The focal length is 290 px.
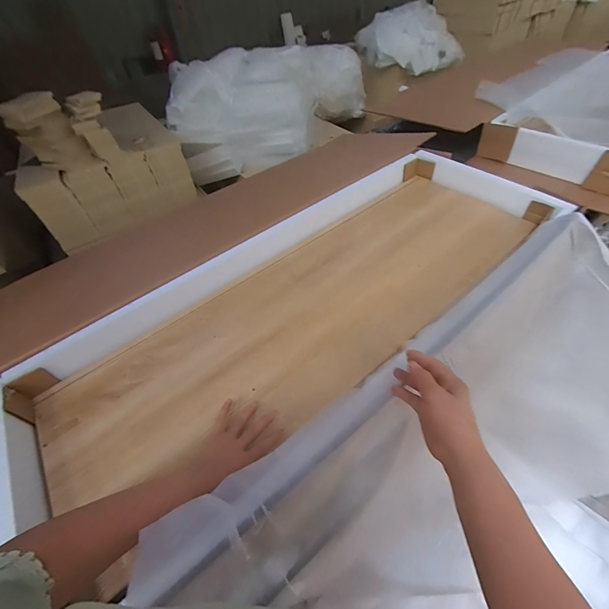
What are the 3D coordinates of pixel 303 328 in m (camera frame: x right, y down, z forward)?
(-0.003, 0.052, 0.630)

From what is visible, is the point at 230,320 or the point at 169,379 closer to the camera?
the point at 169,379

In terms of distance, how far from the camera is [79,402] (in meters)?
0.575

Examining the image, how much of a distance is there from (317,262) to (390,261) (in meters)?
0.188

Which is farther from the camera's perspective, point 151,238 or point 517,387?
point 151,238

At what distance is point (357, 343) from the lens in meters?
0.594

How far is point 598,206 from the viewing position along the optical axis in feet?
3.220

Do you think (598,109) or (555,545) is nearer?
(555,545)

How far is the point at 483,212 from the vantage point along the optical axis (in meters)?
0.831

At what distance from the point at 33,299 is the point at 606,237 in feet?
5.286

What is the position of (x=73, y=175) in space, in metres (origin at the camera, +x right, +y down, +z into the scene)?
(-1.192, -0.669, 1.512)

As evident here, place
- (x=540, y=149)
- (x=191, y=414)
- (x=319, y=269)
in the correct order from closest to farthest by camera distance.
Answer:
(x=191, y=414), (x=319, y=269), (x=540, y=149)

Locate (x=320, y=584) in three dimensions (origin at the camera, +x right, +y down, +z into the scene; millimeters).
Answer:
(37, 651, 679)

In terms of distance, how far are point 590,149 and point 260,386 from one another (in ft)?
4.057

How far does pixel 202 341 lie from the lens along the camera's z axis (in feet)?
2.095

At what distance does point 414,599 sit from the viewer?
2.577 feet

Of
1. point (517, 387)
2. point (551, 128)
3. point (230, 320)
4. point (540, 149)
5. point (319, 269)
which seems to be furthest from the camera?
point (551, 128)

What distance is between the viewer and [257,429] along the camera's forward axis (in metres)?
0.503

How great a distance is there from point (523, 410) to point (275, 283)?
2.593ft

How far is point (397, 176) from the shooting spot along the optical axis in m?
0.951

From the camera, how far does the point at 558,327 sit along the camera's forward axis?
0.757 metres

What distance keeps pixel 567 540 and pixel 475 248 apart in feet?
3.725

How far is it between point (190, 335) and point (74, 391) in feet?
0.812
